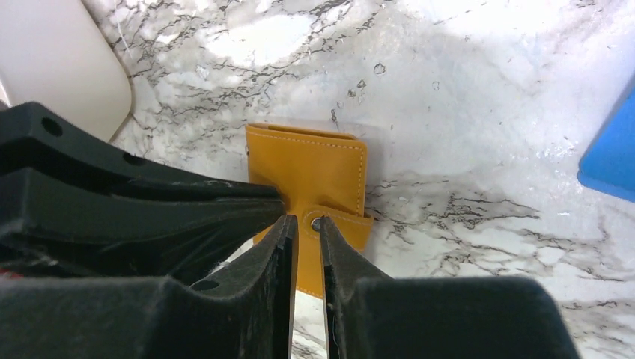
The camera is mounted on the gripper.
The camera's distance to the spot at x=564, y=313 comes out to 15.6cm.
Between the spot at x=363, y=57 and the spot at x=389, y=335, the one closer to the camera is the spot at x=389, y=335.
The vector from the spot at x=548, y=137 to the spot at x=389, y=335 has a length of 14.4cm.
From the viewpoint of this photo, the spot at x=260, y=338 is 6.7cm away.
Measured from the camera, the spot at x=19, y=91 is 20.7cm away.
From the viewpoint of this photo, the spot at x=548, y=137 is 13.7cm away.
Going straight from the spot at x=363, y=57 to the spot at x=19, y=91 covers 22.1cm.
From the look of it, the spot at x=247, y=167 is 22.2cm from the camera.
